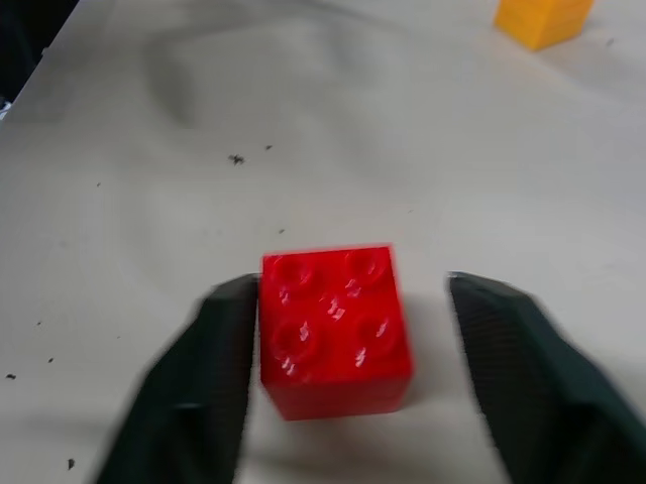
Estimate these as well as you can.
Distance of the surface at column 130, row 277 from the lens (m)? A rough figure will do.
0.13 metres
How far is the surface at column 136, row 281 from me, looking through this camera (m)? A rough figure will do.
0.13 metres
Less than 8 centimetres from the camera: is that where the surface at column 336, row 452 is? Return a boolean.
False
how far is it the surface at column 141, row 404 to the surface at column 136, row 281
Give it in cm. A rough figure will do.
8 centimetres
